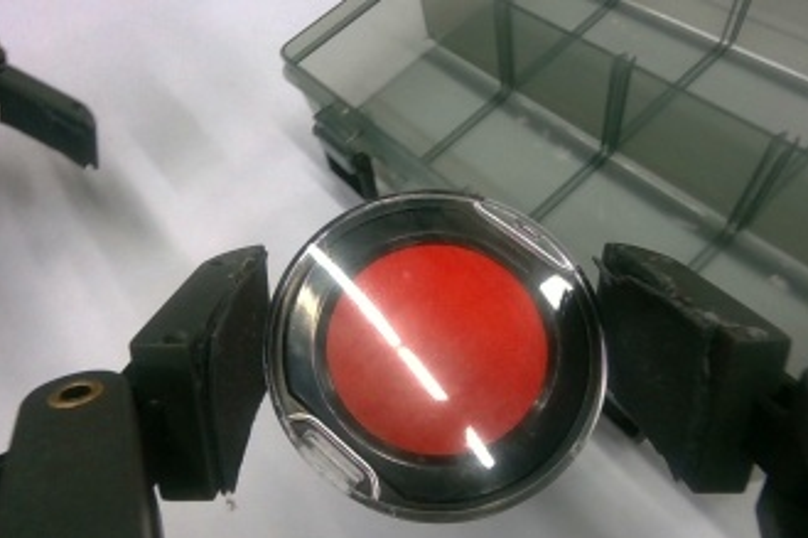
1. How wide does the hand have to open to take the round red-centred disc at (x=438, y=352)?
1.4 in
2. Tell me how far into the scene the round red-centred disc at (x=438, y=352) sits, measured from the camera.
3.3 in
